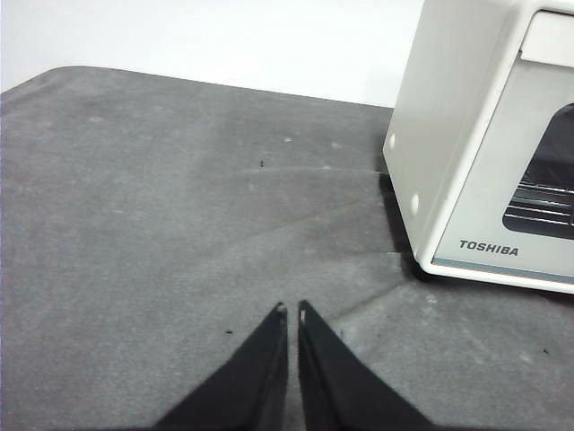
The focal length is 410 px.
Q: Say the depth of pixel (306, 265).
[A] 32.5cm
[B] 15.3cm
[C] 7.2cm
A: A
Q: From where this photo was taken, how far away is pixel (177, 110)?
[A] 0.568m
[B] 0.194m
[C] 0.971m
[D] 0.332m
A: A
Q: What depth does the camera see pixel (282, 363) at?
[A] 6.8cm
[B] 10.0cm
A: B
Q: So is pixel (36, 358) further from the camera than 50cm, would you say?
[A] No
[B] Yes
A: A
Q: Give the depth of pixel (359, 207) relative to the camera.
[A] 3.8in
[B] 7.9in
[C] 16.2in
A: C
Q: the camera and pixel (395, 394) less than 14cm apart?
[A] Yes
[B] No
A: A
